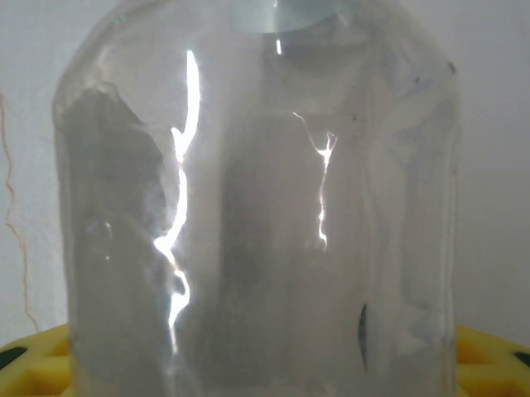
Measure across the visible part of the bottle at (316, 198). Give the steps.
True span ≈ 14.2 cm
Edges: (60, 198), (454, 198)
Span in pixels = 454 − 60 = 394 px
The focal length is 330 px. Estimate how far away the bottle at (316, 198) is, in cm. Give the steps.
Distance = focal length × true span ÷ span in pixels = 330 × 14.2 ÷ 394 = 11.9 cm
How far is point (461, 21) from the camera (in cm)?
12.1
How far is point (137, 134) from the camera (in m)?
0.114
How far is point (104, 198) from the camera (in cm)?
11.1
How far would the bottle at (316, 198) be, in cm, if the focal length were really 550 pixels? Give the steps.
Distance = focal length × true span ÷ span in pixels = 550 × 14.2 ÷ 394 = 19.8 cm
